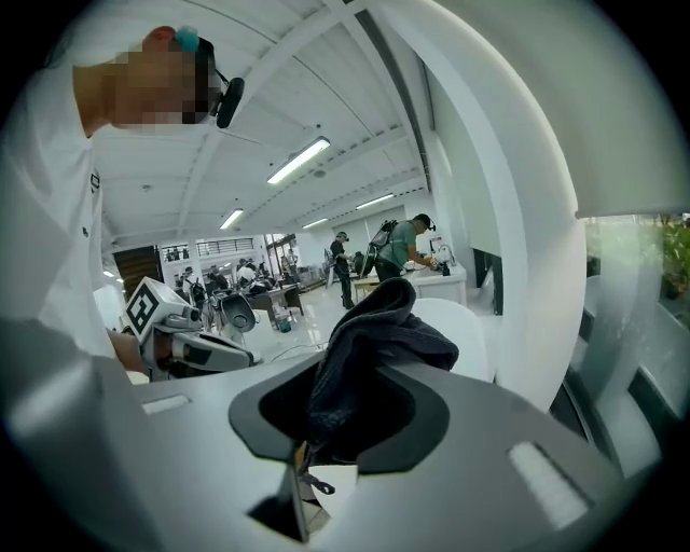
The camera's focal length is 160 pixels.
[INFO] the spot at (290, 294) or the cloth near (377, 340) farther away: the spot at (290, 294)
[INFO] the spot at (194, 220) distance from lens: 2.95 m
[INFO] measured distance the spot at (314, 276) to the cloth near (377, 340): 4.29 m
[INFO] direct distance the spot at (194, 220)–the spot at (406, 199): 5.55 m
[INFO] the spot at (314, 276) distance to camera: 4.31 m
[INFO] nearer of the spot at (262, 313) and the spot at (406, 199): the spot at (262, 313)
